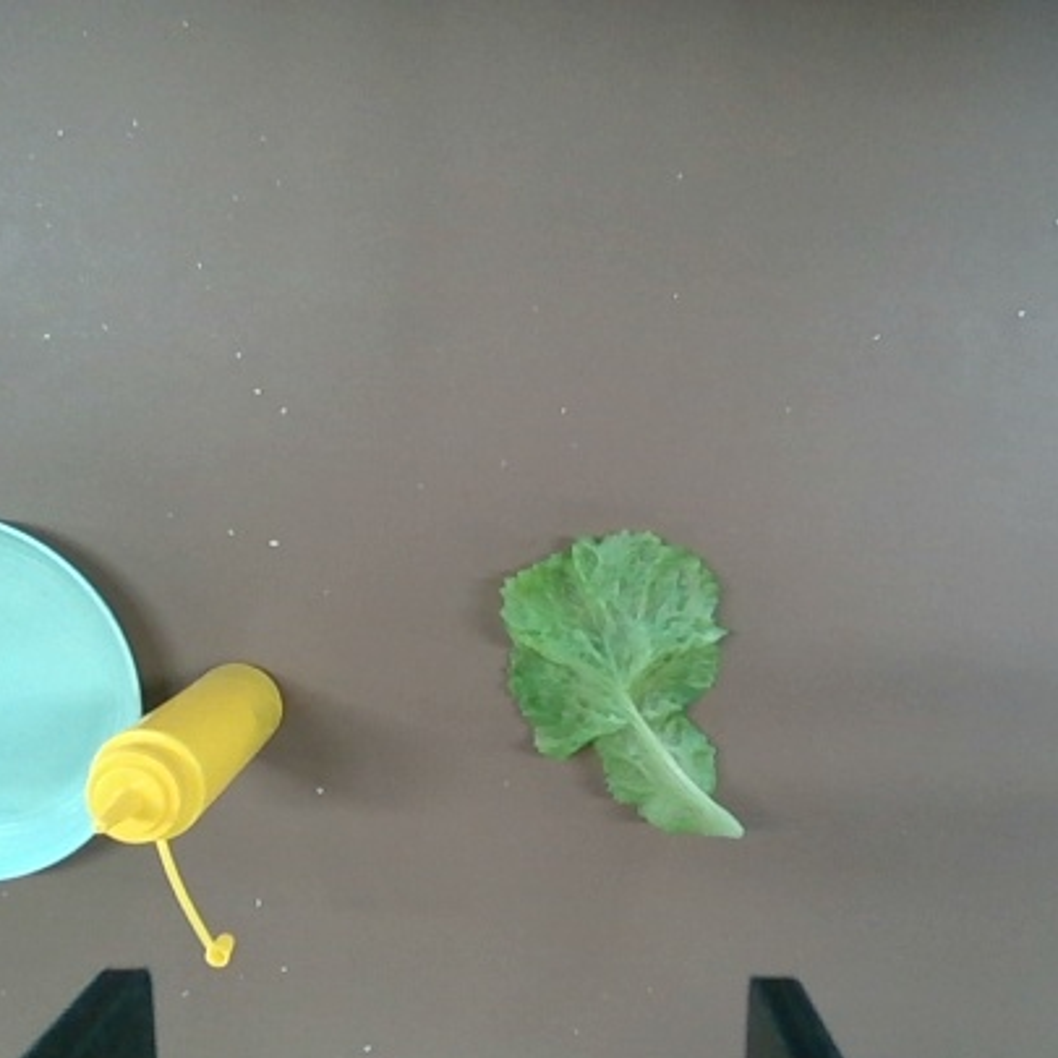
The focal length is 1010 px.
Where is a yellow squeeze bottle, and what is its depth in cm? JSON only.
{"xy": [158, 777], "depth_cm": 39.1}
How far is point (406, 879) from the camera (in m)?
0.560
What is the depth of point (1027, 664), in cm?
53.3
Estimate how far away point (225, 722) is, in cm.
45.6
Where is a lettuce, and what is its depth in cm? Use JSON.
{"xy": [615, 633], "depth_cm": 51.7}
